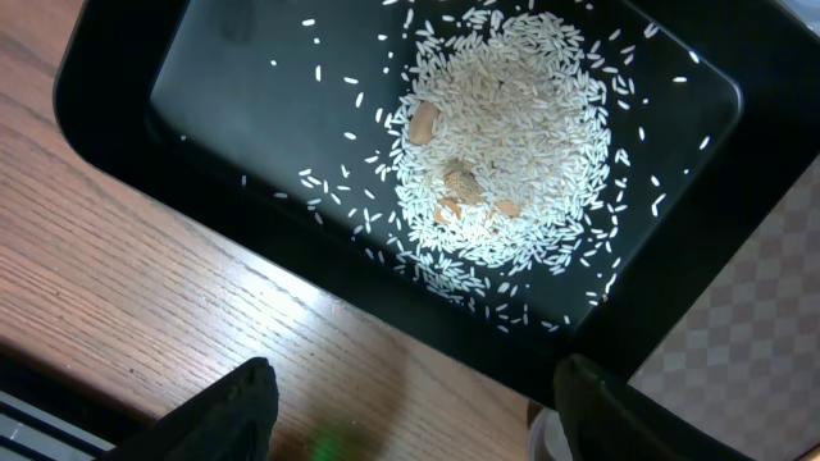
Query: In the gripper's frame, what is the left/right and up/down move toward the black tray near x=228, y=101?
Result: Left 8.6 centimeters, up 4.1 centimeters
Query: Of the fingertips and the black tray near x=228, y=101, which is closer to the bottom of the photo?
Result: The fingertips
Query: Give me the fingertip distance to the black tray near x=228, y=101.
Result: Around 16.1 centimeters
